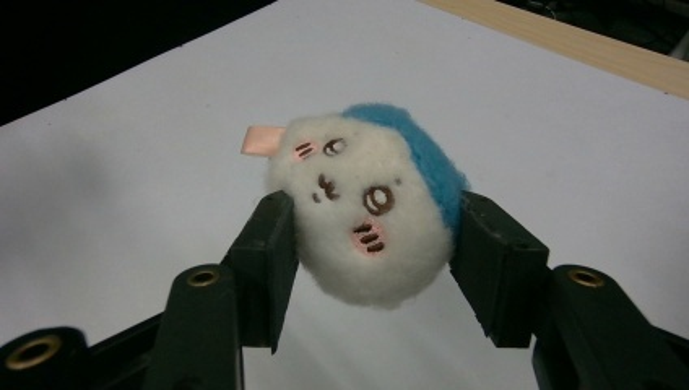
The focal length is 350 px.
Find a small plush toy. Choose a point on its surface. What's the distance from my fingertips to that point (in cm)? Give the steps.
Where the fingertips would meet: at (371, 215), depth ~ 11.2 cm
Small plush toy: at (371, 181), depth ~ 7.4 cm
Forward = object depth - fingertip depth = 7.4 - 11.2 = -3.8 cm
Right of the fingertips ~ -0.3 cm
Down from the fingertips ~ -0.9 cm
Straight-line distance = sqrt(forward**2 + right**2 + down**2) = sqrt((-3.8)**2 + (-0.3)**2 + (-0.9)**2) = 3.9 cm
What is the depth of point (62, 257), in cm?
23.7
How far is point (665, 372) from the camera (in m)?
0.046
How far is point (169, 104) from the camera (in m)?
0.330
